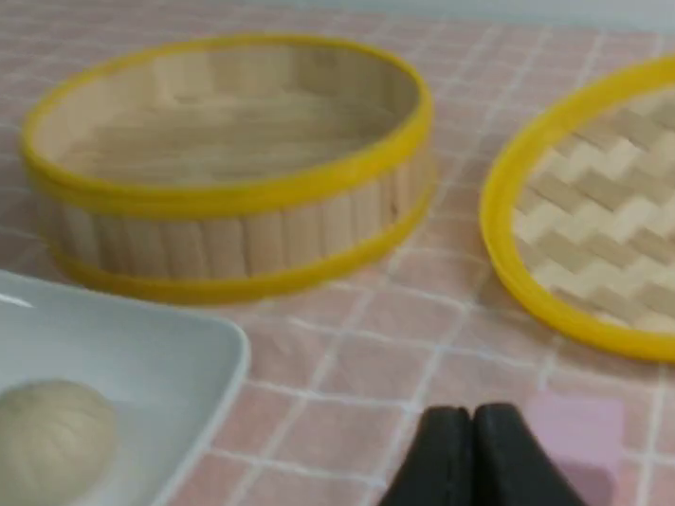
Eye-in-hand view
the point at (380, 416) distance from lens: 36.7 cm
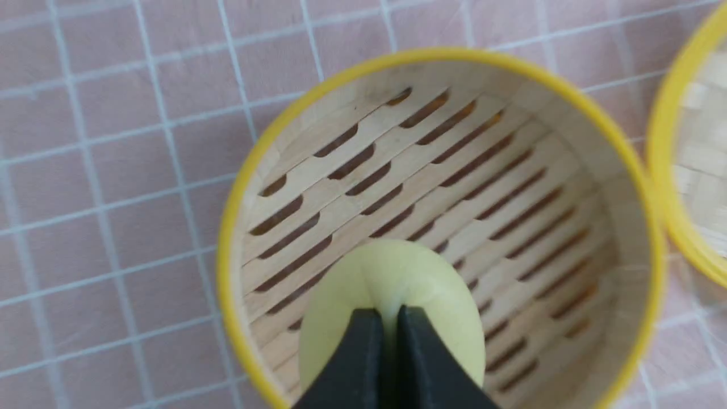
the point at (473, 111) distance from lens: 27.6 cm
